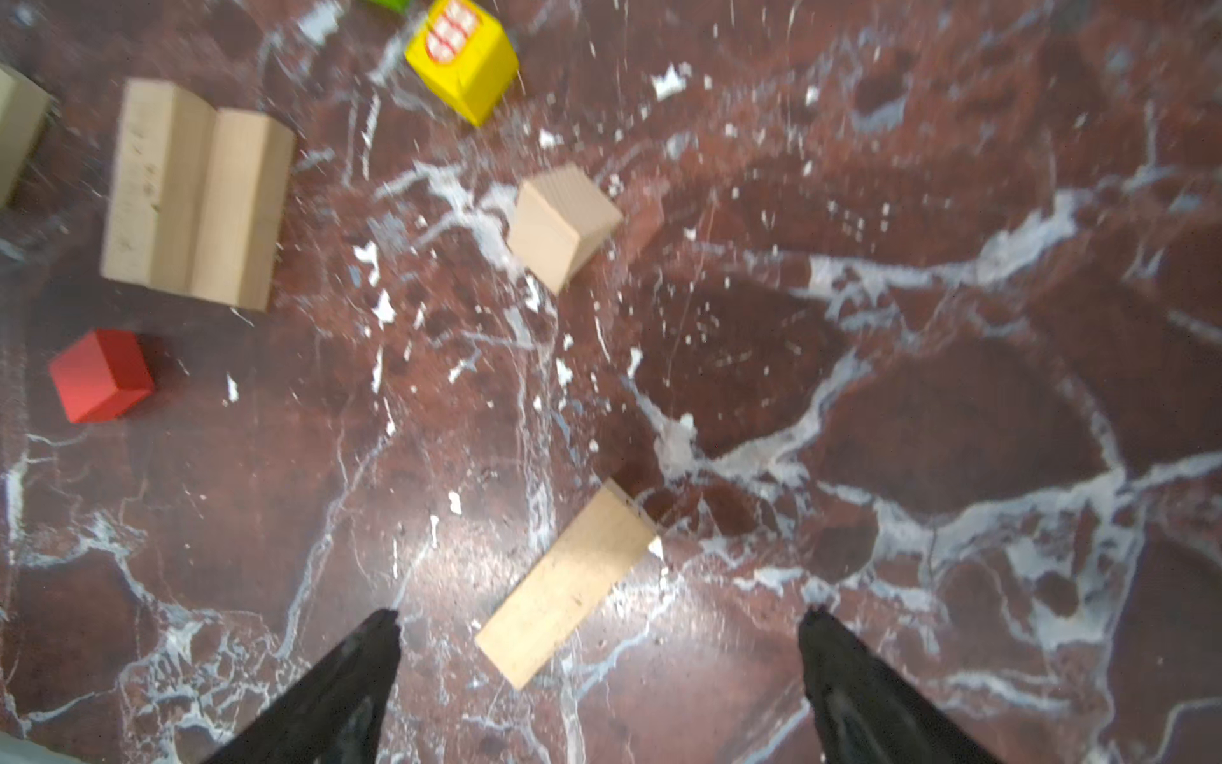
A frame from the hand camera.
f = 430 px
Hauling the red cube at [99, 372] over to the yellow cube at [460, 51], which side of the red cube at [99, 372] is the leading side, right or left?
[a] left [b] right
[b]
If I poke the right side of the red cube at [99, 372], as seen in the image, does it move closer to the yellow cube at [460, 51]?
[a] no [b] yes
[a]
